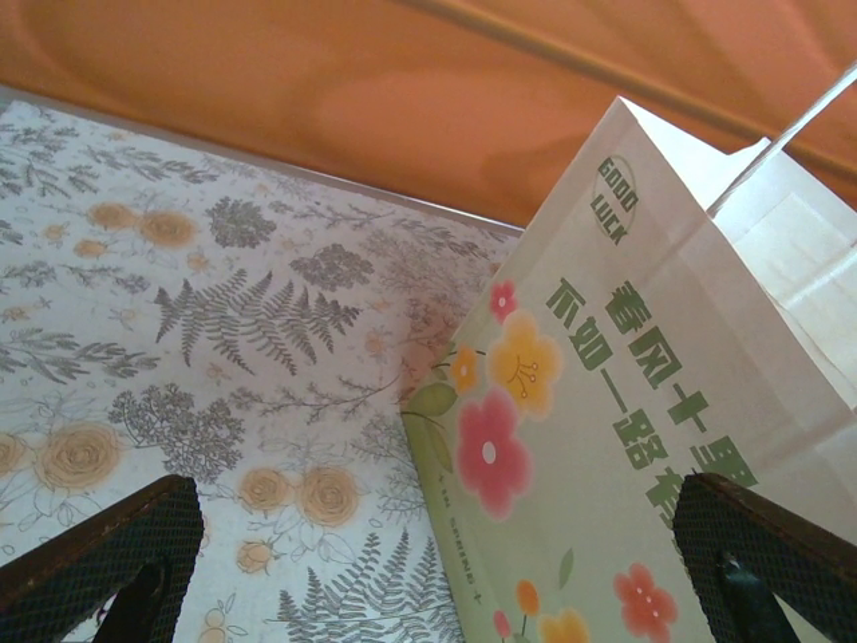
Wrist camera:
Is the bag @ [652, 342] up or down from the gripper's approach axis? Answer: Down.
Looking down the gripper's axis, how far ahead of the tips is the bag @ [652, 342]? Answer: 100 millimetres.
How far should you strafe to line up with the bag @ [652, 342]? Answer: 81 millimetres right.
